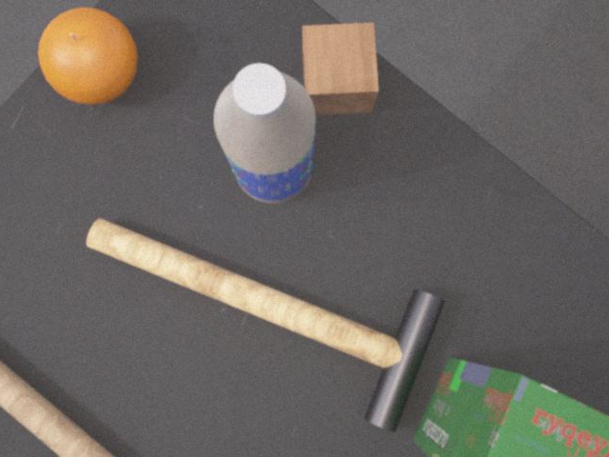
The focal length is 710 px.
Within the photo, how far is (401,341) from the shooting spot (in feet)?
1.84

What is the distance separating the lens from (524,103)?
1374mm

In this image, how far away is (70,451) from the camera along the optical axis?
0.55 meters

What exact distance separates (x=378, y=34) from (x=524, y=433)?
1.12 m

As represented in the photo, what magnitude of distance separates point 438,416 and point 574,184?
95.2cm

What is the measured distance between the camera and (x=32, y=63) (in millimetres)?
1381

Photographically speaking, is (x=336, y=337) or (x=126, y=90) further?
(x=126, y=90)

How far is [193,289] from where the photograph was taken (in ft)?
1.88

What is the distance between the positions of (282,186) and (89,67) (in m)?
0.17

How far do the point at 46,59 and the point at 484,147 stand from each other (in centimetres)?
36.1

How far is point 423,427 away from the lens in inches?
21.81

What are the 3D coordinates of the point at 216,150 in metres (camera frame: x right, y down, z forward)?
(-0.074, -0.066, 0.603)

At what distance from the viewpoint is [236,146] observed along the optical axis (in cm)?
45.1

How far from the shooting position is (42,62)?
0.56 metres

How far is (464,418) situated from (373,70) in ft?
0.88

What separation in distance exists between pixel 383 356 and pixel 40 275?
11.30 inches

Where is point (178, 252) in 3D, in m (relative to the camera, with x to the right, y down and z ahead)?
(-0.101, 0.019, 0.572)

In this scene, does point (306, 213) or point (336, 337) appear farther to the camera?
point (306, 213)

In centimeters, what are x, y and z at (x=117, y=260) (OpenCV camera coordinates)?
(-15.4, 2.6, 59.1)

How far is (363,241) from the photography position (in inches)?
23.37
